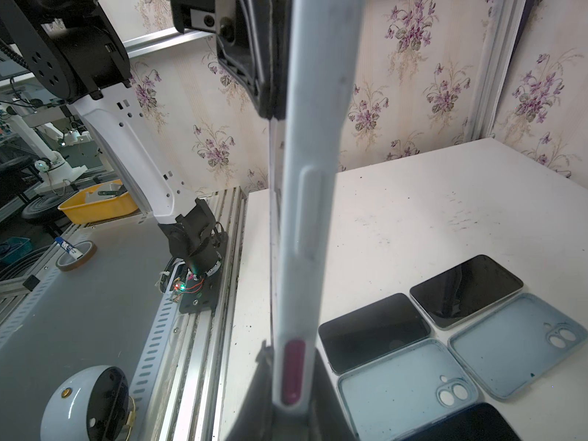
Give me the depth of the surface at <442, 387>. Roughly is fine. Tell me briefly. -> Roughly 302 millimetres from the viewpoint.
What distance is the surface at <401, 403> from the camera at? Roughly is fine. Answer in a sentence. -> That's 297 millimetres.
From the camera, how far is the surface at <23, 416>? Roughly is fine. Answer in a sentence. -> I'd estimate 370 millimetres.
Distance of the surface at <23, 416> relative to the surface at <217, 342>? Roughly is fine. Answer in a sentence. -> It's about 305 millimetres.
